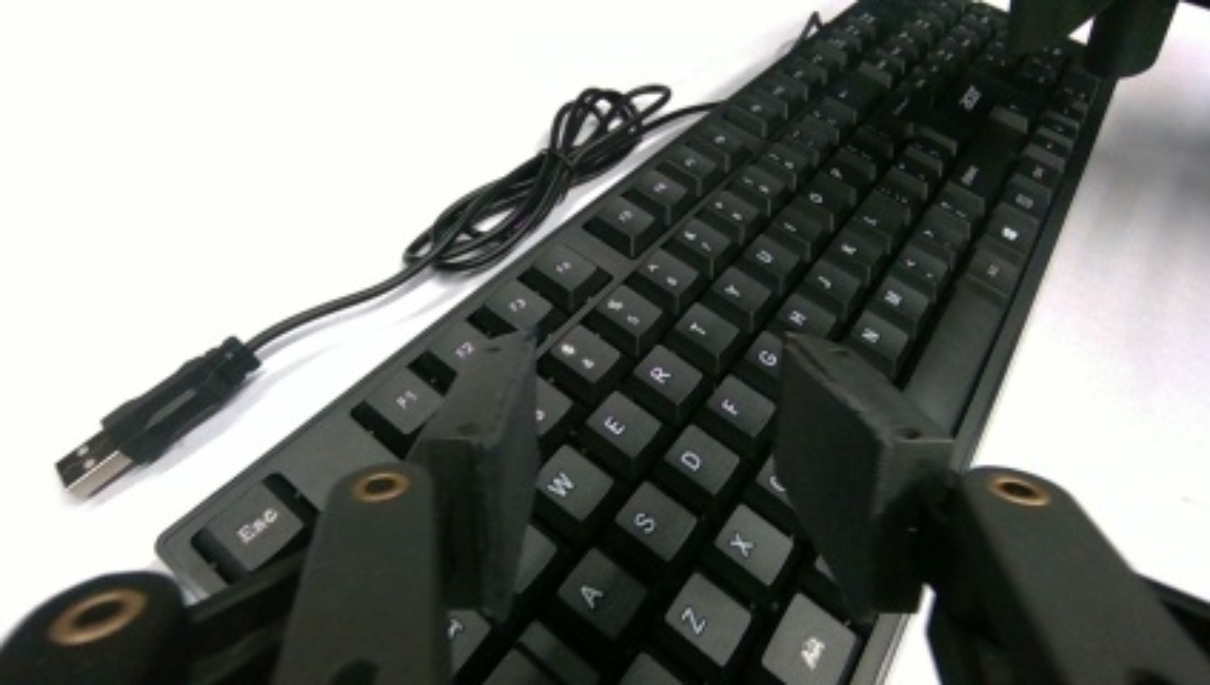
The USB plug — how wide is it in reality (m)?
0.012 meters
Of the two, the USB plug and the black keyboard, which one is farther back?
the black keyboard
